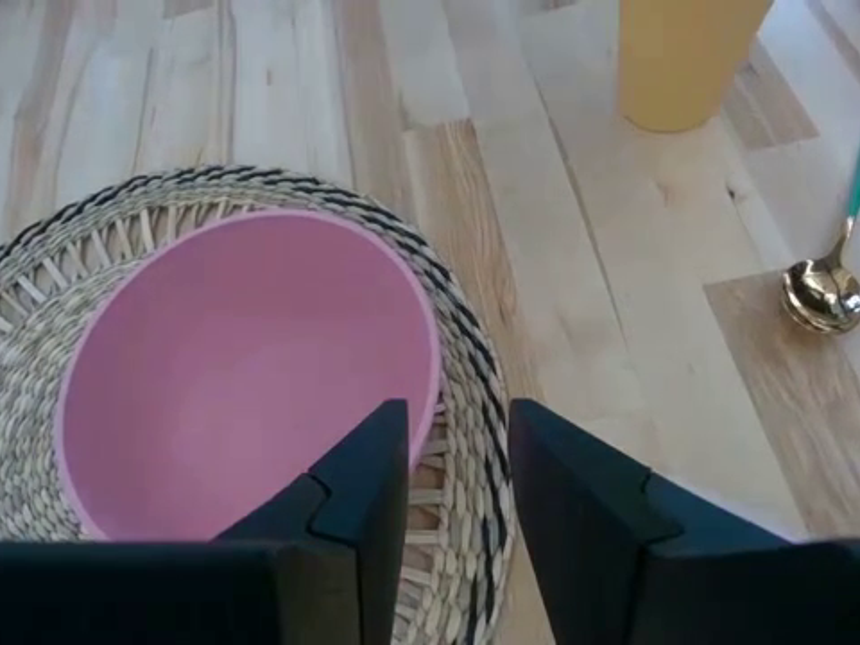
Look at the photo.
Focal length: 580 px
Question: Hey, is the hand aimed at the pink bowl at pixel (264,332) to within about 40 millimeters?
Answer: No.

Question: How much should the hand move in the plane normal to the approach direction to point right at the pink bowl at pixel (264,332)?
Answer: Left: 81 millimeters, down: 43 millimeters.

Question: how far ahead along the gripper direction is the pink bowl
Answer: 167 millimeters.

